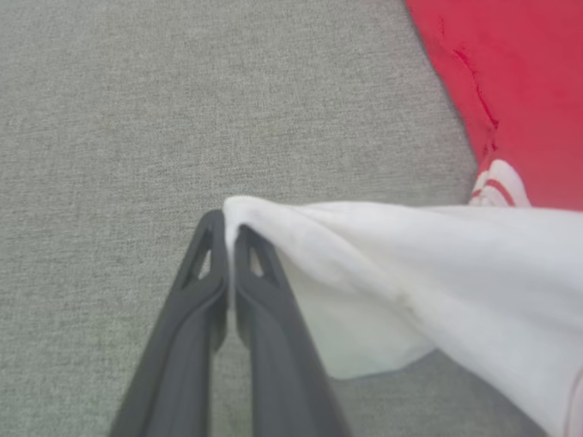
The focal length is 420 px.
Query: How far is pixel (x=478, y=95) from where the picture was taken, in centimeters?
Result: The camera is 18.6 cm from pixel (x=478, y=95).
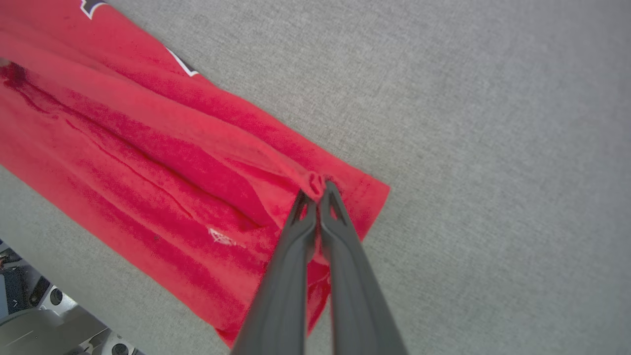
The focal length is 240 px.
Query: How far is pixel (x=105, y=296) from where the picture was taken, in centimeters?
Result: The camera is 16.9 cm from pixel (x=105, y=296).
